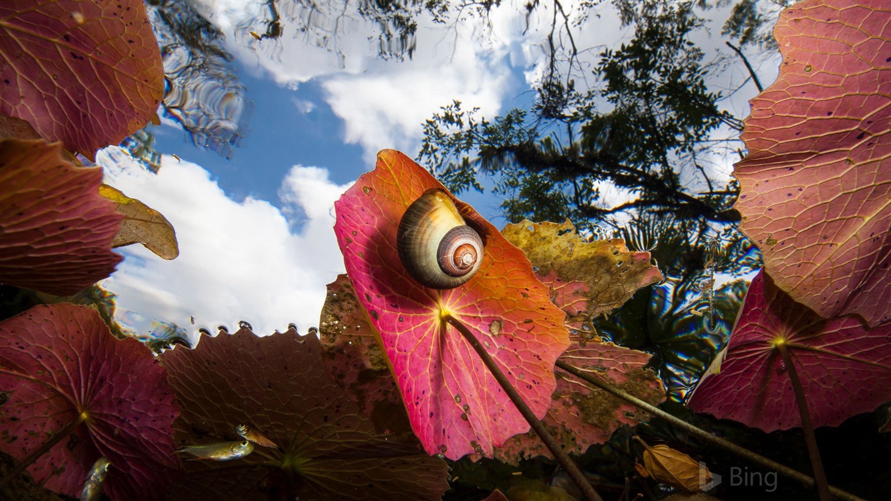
Input: Give me the depth of the leaf stem at pixel (x=806, y=425). I need it in millimetres.
Output: About 241 millimetres from the camera.
Input: So how far away from us is the red lily pad leaf at pixel (x=422, y=329) in this picture, in millimetres?
Output: The depth is 216 millimetres.
Input: What depth would a depth sensor at the camera report for the yellow lily pad leaf at pixel (x=582, y=269), in millimetres?
Output: I'd estimate 272 millimetres.
Input: How far back from the lens is the snail shell at pixel (x=437, y=242), in millimetres?
Output: I'd estimate 188 millimetres.
Input: Which has more distance from the camera: the spot at pixel (x=839, y=399) or the spot at pixel (x=801, y=280)?
Output: the spot at pixel (x=839, y=399)
Input: Depth of the spot at pixel (x=445, y=206) from the viewer, in millimetres?
Output: It's 199 millimetres away.
Input: How much distance lies between the snail shell at pixel (x=437, y=242) and the red lily pad leaf at pixel (x=422, y=329), point to point, in millimetres?
Output: Best guess: 53 millimetres.
Input: What's the camera depth reading for the spot at pixel (x=440, y=248), in millimetres?
Output: The camera is 188 millimetres from the spot at pixel (x=440, y=248).
